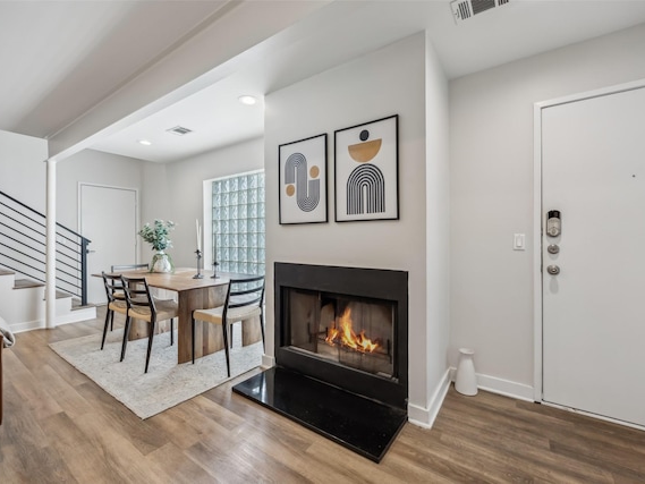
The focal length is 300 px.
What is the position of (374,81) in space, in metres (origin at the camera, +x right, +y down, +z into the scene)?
(0.35, -1.08, 2.03)

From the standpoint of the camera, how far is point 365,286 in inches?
80.7

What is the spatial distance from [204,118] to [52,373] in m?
2.73

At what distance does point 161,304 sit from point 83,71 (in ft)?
6.89

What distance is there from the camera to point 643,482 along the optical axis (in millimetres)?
1375

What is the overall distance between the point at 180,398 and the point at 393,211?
6.42 feet

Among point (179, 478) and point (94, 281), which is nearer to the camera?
point (179, 478)

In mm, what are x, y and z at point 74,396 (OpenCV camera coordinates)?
(-1756, 1092, 2191)

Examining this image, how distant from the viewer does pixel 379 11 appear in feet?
5.51

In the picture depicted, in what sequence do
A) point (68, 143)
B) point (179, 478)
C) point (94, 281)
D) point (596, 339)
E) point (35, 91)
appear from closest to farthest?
point (179, 478) → point (596, 339) → point (35, 91) → point (68, 143) → point (94, 281)

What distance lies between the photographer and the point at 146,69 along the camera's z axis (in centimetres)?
241

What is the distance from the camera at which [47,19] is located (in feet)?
6.30

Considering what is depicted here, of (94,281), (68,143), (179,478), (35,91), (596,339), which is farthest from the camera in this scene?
(94,281)

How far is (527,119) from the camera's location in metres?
2.09

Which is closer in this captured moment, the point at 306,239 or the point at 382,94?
the point at 382,94

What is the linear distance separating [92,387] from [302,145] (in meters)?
2.43

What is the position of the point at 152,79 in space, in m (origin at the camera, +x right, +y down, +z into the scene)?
(-1.31, -1.26, 2.38)

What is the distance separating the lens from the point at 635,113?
5.82 feet

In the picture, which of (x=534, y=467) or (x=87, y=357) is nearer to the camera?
(x=534, y=467)

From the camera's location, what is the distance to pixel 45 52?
2.25 meters

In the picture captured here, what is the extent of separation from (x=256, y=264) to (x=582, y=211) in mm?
3539

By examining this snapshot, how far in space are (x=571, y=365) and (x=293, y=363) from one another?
1.96 m

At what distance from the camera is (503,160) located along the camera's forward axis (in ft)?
7.15
